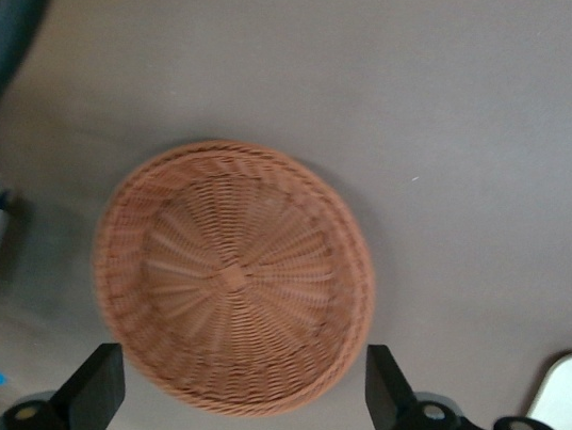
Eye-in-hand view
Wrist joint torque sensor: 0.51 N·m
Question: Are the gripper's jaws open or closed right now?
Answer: Open, spread wide apart

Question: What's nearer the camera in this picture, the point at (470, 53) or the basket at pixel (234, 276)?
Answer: point at (470, 53)

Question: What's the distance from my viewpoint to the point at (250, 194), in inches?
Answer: 17.1

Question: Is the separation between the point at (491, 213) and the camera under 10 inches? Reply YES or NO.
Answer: NO.

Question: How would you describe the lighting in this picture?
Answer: Fairly dim, with soft shadows

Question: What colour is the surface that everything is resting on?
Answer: The surface is a plain grey.

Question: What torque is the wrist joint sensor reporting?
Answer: The wrist joint sensor is reporting 0.51 N·m.

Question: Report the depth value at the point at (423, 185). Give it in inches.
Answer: 16.2

